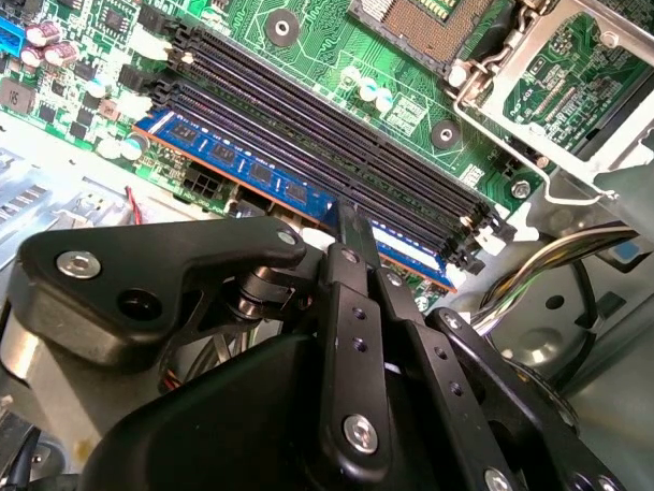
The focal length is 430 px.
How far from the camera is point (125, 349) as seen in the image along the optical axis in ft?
0.207

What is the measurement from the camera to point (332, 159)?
172mm

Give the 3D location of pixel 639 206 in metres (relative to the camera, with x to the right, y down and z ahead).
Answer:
(0.111, -0.014, 0.149)

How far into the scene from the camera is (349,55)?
6.11 inches

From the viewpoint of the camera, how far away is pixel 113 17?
0.475ft

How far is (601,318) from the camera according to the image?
23.5cm

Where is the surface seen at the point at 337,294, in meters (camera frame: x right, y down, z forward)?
(0.002, 0.011, 0.097)

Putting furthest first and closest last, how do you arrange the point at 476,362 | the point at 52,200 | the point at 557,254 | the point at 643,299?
the point at 643,299
the point at 557,254
the point at 52,200
the point at 476,362

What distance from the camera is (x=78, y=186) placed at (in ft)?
0.607

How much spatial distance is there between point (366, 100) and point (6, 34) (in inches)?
5.08

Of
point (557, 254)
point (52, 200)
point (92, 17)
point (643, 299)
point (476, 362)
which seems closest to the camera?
point (476, 362)

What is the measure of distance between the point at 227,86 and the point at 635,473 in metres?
0.261

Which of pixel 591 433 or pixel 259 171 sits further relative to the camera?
pixel 591 433

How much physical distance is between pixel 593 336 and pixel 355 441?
0.232m

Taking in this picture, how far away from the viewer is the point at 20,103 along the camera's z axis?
0.158 metres

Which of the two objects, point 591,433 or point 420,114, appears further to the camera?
point 591,433

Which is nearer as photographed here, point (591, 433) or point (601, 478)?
point (601, 478)

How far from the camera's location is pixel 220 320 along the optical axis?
102mm

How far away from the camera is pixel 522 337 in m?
0.244

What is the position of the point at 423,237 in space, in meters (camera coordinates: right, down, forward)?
(0.043, -0.003, 0.190)

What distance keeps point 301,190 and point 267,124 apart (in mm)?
29

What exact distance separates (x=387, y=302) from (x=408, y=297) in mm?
12

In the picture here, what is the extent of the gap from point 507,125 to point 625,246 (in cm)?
10.9
